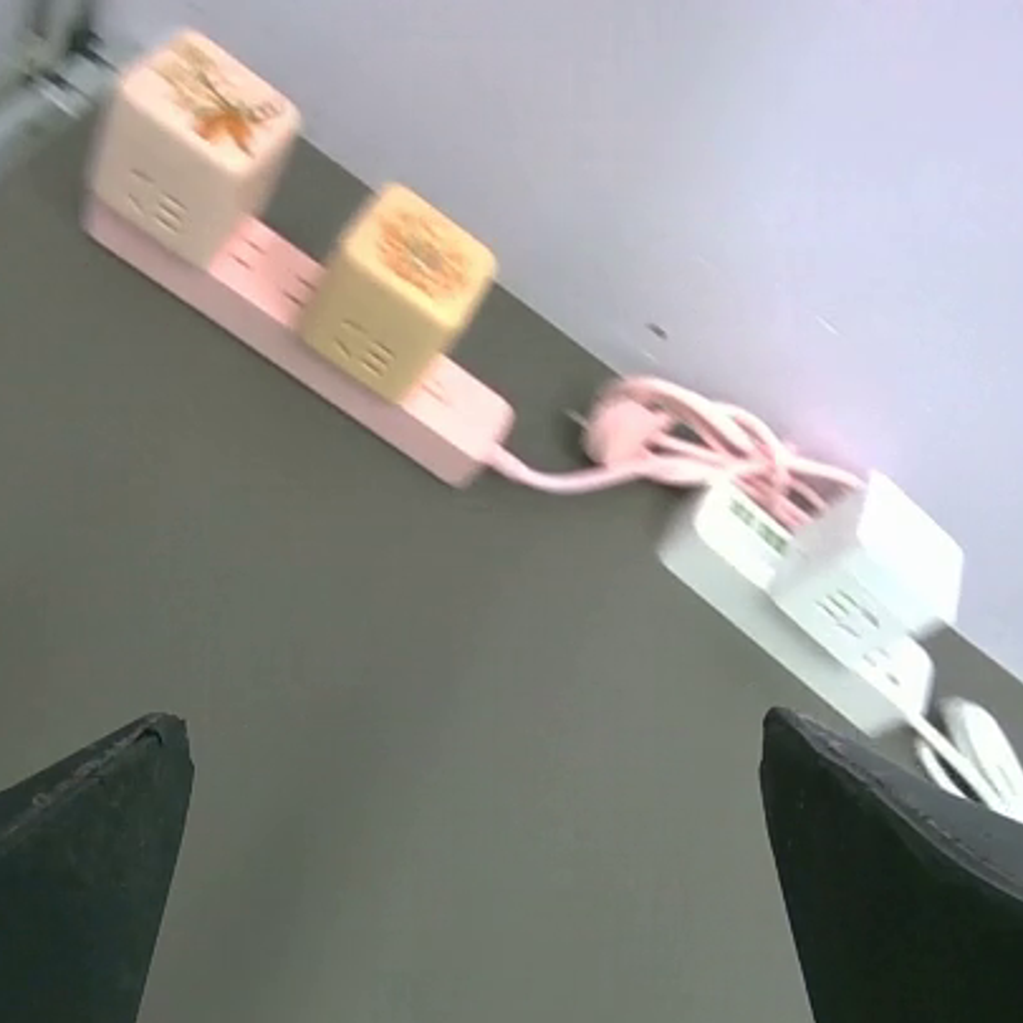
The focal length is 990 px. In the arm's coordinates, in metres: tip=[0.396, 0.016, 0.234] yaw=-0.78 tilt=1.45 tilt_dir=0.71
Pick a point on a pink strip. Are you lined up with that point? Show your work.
Pink strip: at (458, 435)
Going straight down, the gripper lands at: (133, 983)
Error right in the image ≈ 0.093 m
Error up in the image ≈ 0.237 m
Image right, in the arm's axes = (cos(yaw), sin(yaw)) = (cos(-0.78), sin(-0.78)) = (0.711, -0.703)
Image up, in the arm's axes = (-sin(yaw), cos(yaw)) = (0.703, 0.711)
Move = error right × image right + error up × image up = 0.093 × (0.711, -0.703) + 0.237 × (0.703, 0.711) = (0.233, 0.103) m
Target = tip + move = (0.396, 0.016) + (0.233, 0.103) = (0.629, 0.119) m
Length of the move = √(0.233² + 0.103²) = 0.255 m
Lined up (within 0.02 m)? 0.255 ≥ 0.02, so no
